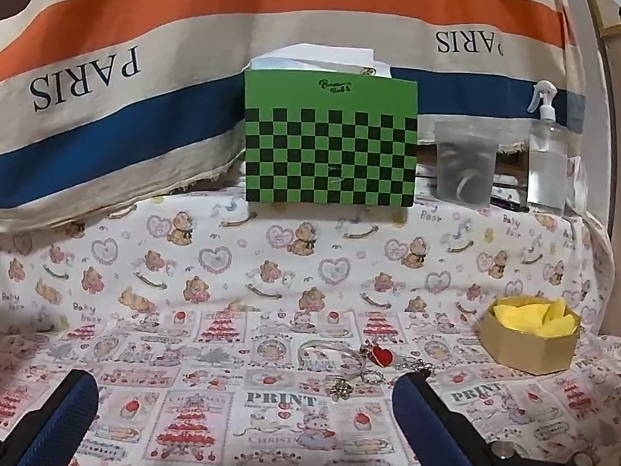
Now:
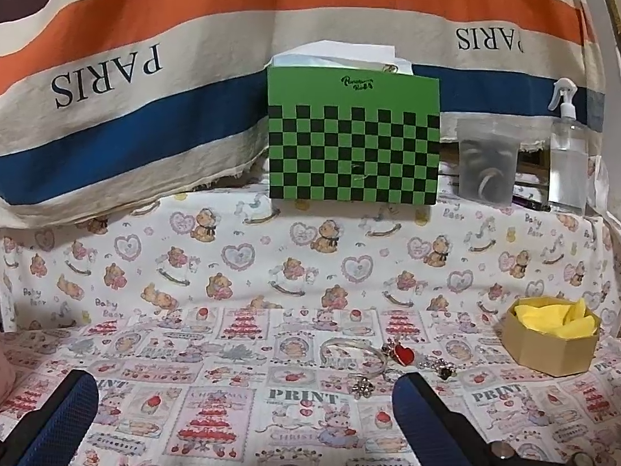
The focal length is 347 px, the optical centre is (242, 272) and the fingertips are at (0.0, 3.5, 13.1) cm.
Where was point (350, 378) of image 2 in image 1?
[328, 380]
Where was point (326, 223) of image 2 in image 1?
[302, 225]
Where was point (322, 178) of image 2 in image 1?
[298, 181]
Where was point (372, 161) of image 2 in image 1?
[349, 164]
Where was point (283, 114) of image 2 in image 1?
[260, 117]
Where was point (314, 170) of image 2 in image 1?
[290, 173]
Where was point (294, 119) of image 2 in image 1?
[270, 122]
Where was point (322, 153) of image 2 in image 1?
[299, 156]
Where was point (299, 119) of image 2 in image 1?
[276, 122]
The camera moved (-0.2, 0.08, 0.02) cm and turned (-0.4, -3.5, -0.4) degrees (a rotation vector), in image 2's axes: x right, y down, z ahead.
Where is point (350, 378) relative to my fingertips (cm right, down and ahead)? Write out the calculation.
Match in image 1: (328, 380)
Lens distortion: small
With the camera's turn undone = (328, 380) rotated by (0.4, 3.5, 0.4) degrees = (350, 380)
Parallax in y = 380 - 378 = 2 px, too small to triangulate
Depth ≈ 28.0 cm
Right of the camera ≈ 9.4 cm
Down from the camera ≈ 9.2 cm
From the fingertips = (right, down, depth) - fingertips = (9.4, 9.2, 28.0) - (0.0, 3.5, 13.1) = (9.4, 5.7, 14.9) cm
Would the fingertips close on that exact spot? no
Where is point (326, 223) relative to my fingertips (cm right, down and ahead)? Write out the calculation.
Match in image 1: (302, 225)
Lens distortion: small
With the camera's turn undone = (302, 225) rotated by (0.4, 3.5, 0.4) degrees = (325, 222)
Parallax in x = 325 - 326 = -1 px, too small to triangulate
Depth ≈ 35.8 cm
Right of the camera ≈ 8.9 cm
Down from the camera ≈ -5.2 cm
From the fingertips = (right, down, depth) - fingertips = (8.9, -5.2, 35.8) - (0.0, 3.5, 13.1) = (8.9, -8.7, 22.7) cm
Would the fingertips close on that exact spot? no
